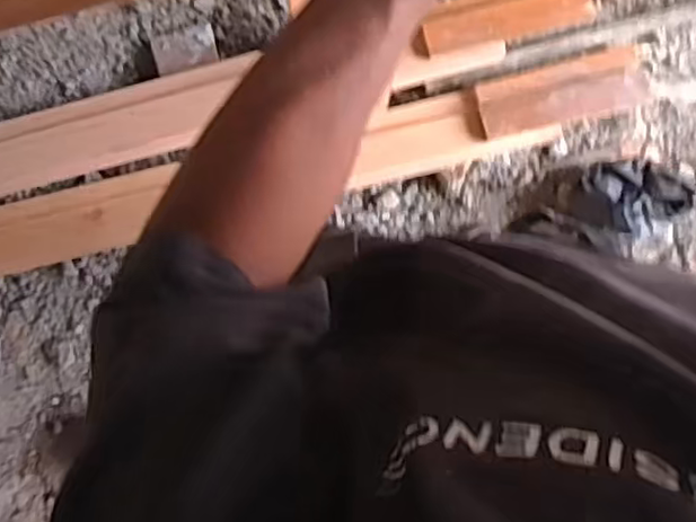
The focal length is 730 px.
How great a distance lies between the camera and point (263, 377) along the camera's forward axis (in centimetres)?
27.6

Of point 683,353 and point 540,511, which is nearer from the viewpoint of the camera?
point 540,511

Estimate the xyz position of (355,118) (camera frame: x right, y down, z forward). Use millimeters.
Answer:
(2, -67, 343)

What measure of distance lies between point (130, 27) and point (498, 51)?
60.7cm

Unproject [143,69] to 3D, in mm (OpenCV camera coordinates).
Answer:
(-351, -328, 1202)

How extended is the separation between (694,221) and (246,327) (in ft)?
3.923

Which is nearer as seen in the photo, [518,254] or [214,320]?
[214,320]

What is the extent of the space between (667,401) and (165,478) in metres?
0.169

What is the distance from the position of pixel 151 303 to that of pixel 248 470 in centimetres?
8.9

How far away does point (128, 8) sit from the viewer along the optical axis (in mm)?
1166

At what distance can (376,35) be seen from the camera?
13.11 inches

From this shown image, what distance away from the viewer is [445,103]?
122.9 centimetres

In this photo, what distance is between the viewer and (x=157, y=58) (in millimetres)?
1195

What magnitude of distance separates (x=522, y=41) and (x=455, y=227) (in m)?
0.333

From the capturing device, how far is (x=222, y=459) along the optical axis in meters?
0.247

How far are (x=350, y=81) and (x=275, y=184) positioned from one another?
0.060 metres

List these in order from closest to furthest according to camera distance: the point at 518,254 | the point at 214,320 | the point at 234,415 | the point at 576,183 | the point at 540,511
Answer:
the point at 540,511 → the point at 234,415 → the point at 214,320 → the point at 518,254 → the point at 576,183

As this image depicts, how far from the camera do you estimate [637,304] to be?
345 millimetres

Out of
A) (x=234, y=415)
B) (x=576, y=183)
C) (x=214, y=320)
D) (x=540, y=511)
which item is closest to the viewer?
(x=540, y=511)

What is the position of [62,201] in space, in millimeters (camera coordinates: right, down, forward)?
(-501, -105, 1231)

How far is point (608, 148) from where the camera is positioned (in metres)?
1.282

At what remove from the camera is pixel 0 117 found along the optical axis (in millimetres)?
1193
